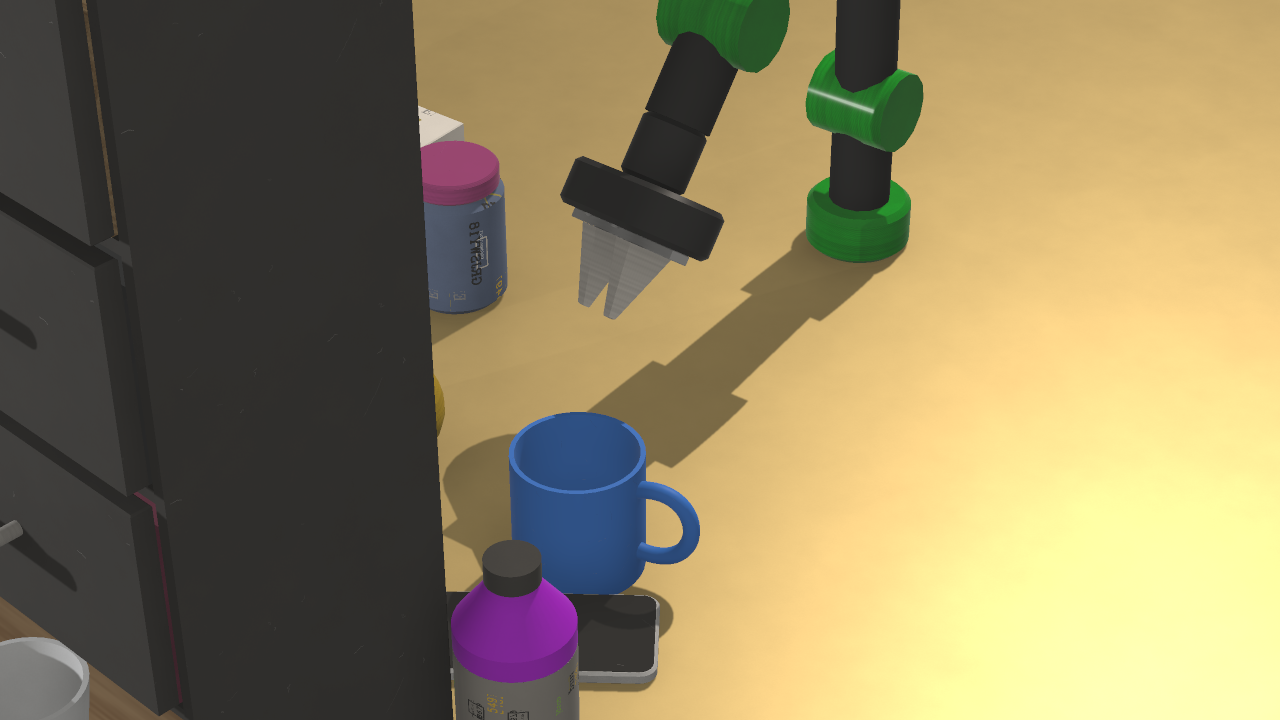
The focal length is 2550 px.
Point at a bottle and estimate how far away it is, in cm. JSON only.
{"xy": [515, 642], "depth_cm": 128.4}
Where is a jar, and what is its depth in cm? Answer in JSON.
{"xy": [463, 226], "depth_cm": 166.8}
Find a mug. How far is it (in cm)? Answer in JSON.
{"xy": [593, 521], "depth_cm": 143.5}
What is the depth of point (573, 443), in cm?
149.6
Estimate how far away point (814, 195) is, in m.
1.77
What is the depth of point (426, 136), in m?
1.73
